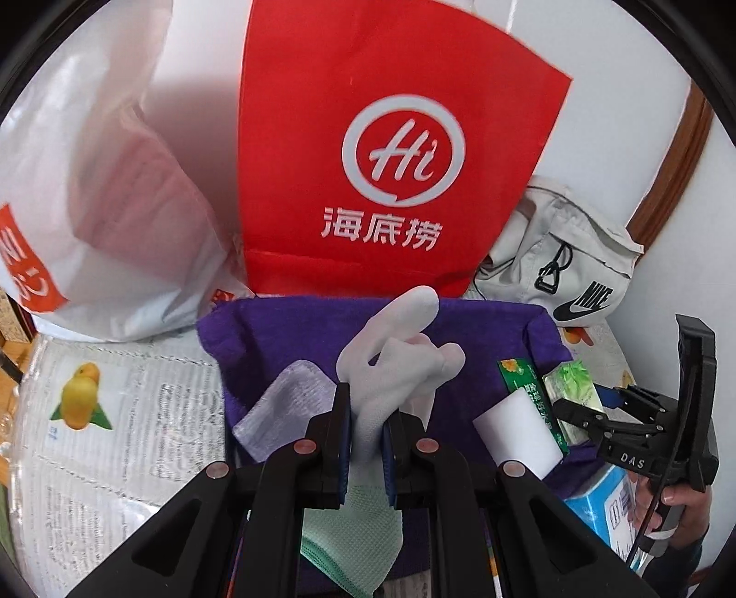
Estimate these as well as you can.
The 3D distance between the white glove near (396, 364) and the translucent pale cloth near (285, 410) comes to 0.106 m.
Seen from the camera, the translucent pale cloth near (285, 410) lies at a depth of 0.176 m.
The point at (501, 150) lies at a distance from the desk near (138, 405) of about 0.338 m.
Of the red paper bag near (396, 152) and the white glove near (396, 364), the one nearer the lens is the white glove.
